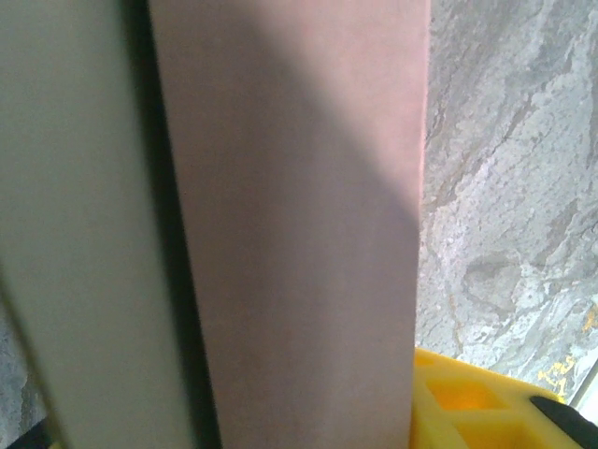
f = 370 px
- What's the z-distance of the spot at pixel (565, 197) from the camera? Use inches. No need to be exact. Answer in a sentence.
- In this image, the depth of the spot at pixel (565, 197) is roughly 7 inches.
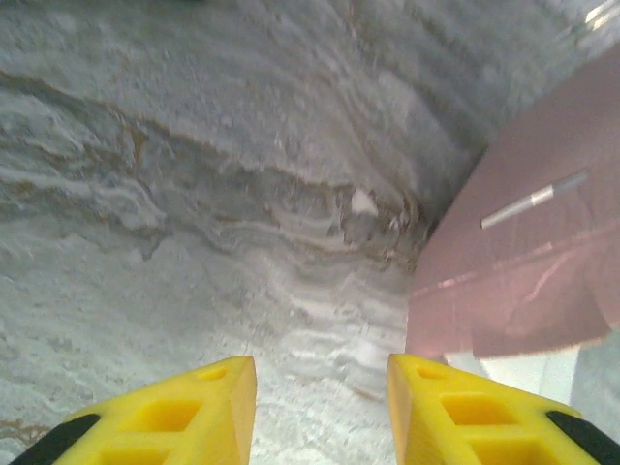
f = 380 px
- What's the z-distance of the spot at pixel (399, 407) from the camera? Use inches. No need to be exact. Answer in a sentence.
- In this image, the depth of the spot at pixel (399, 407) is roughly 3 inches.
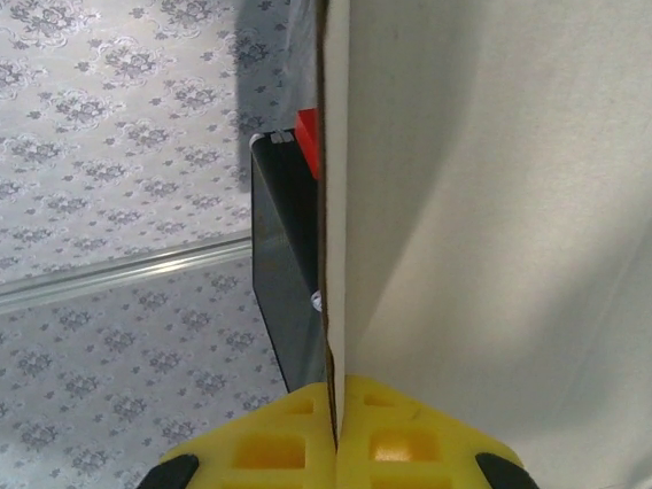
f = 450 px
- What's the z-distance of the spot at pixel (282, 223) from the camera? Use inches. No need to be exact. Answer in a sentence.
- In this image, the depth of the spot at pixel (282, 223) is roughly 16 inches.
